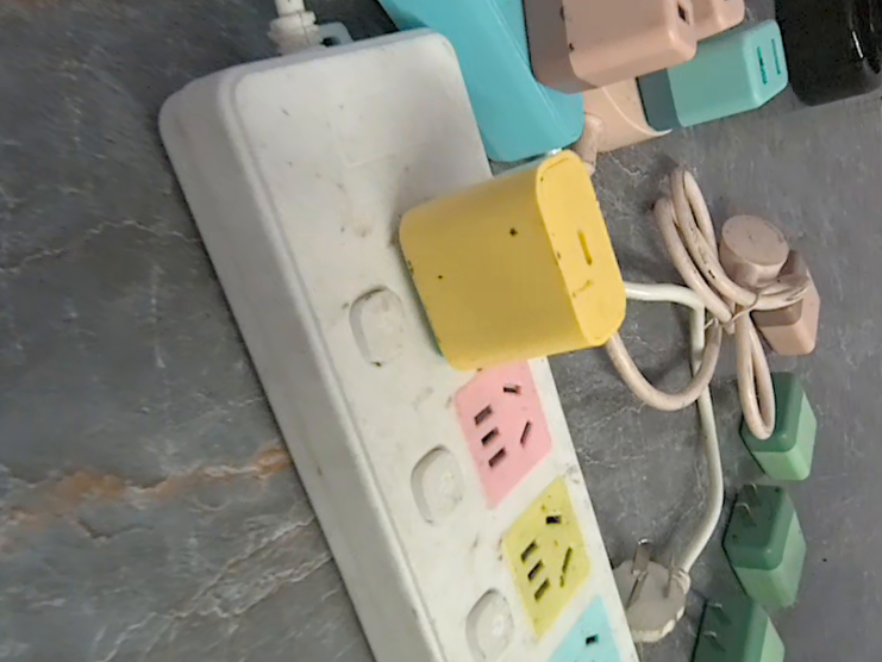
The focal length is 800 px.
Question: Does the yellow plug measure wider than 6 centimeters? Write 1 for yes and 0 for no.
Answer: 0

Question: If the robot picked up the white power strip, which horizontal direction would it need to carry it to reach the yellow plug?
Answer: Right.

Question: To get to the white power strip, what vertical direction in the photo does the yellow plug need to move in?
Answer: Up.

